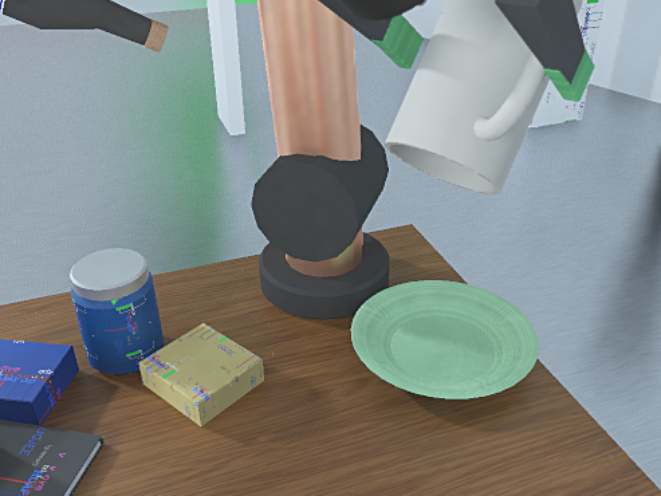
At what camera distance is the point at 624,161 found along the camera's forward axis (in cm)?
268.5

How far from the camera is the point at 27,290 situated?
1.99 meters

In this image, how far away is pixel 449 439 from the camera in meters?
0.57

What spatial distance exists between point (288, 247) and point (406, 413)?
19.6cm

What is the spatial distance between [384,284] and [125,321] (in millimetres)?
264

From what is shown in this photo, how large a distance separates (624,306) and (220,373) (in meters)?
1.58

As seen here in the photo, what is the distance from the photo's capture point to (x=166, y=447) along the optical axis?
0.57 m

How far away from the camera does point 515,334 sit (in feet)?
2.17

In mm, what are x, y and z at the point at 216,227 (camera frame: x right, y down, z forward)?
(-371, -67, 2282)

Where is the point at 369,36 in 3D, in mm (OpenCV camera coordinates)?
(20, -106, 351)

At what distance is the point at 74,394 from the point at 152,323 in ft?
0.30

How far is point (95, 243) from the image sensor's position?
2203 millimetres

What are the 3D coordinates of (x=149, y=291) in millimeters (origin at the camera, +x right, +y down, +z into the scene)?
(-159, 38, 617)

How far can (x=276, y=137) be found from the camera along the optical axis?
26.04 inches

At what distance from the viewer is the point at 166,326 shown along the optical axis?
0.70m

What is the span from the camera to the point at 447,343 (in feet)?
2.19
